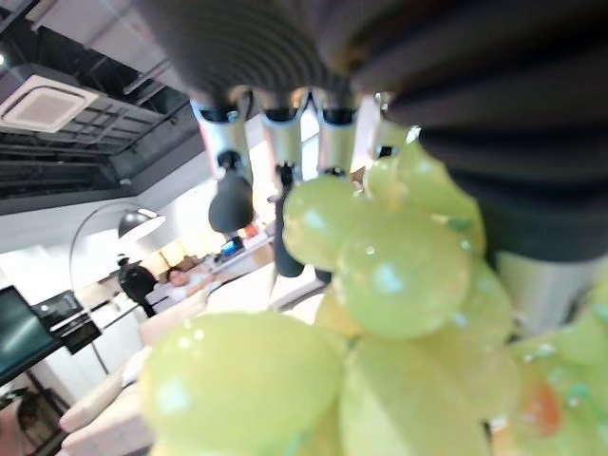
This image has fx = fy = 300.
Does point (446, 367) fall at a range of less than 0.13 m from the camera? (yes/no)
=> Yes.
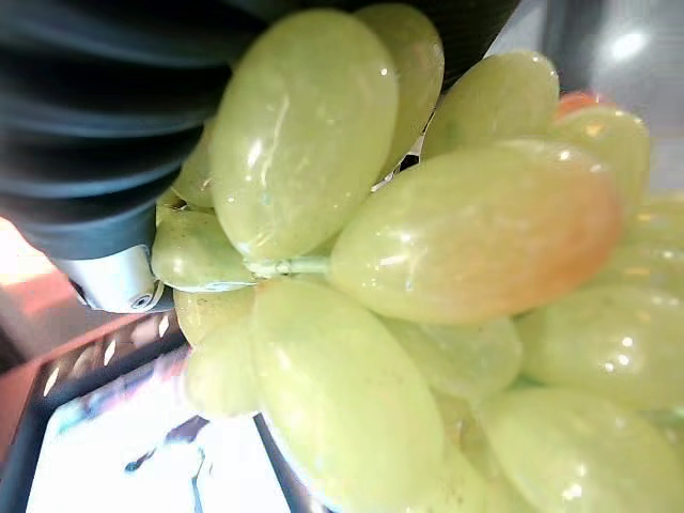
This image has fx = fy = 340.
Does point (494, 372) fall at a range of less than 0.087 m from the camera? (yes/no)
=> Yes.
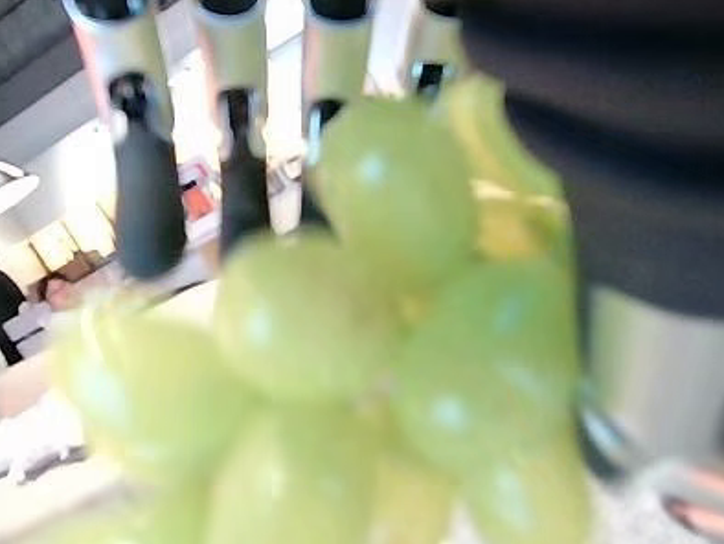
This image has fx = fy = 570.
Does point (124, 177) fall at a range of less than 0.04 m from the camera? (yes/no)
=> No.
